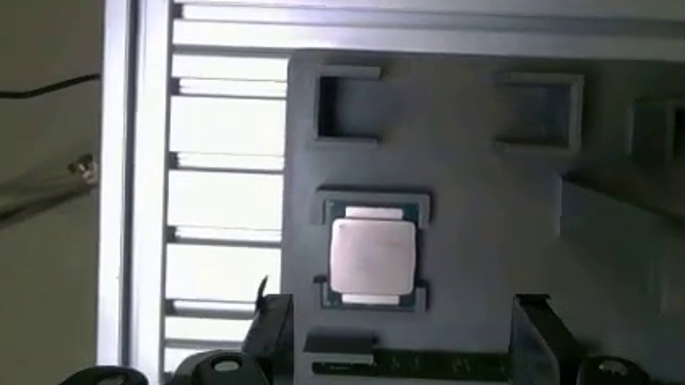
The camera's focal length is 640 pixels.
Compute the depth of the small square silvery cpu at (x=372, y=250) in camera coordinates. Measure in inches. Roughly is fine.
13 inches.
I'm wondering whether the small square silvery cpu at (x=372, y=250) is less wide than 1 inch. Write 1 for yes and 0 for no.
0
